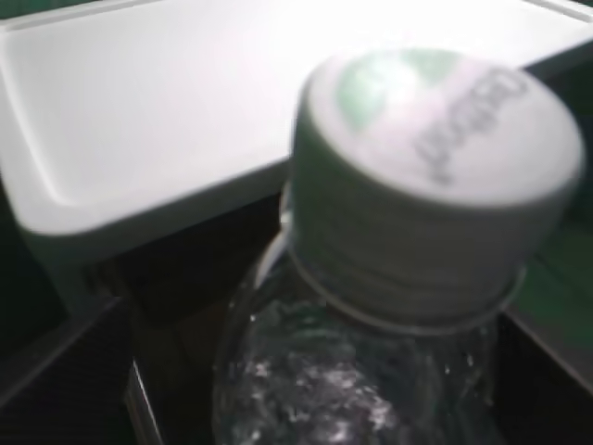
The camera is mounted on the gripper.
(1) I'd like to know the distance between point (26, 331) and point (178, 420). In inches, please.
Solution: 10.8 inches
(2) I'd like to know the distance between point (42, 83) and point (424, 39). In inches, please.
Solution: 8.4 inches
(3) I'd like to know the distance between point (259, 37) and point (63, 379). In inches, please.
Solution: 9.5 inches
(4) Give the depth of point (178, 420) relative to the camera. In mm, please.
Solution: 260 millimeters
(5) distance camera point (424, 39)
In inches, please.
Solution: 10.8 inches
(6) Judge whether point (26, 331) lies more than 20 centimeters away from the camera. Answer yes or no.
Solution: yes
